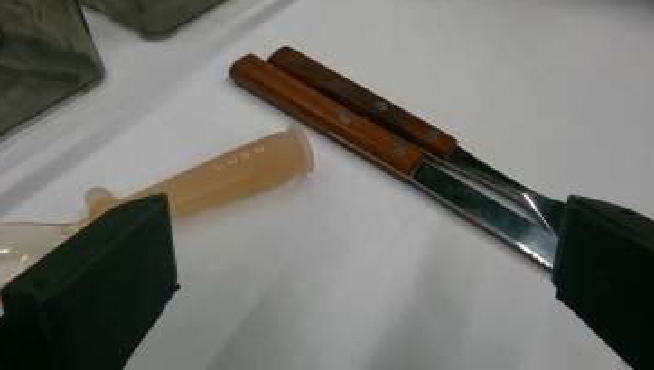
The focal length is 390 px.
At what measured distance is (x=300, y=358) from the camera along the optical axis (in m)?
0.119

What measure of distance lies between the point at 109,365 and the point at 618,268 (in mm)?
92

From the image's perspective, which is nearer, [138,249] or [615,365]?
[138,249]

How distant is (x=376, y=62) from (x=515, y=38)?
0.100 meters

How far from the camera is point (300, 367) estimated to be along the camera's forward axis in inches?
4.63

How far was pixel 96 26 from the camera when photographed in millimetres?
207

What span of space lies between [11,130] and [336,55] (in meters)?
0.153

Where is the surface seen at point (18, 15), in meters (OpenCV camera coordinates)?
(-0.110, -0.061, 0.140)

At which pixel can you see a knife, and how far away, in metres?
(326, 114), 0.171 metres

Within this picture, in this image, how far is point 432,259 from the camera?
5.68 inches

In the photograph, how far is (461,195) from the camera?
0.513 feet

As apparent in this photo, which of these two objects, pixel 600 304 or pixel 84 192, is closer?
pixel 600 304

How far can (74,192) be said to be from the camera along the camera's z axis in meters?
0.146

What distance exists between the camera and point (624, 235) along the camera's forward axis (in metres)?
0.069

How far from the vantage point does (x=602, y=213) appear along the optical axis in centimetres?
7.5

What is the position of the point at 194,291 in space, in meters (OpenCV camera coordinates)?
(-0.043, 0.035, 0.128)

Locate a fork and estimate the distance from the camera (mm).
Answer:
(362,101), 177 mm

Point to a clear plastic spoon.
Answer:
(219, 168)

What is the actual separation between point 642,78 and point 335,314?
0.785ft

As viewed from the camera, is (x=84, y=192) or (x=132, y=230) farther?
(x=84, y=192)
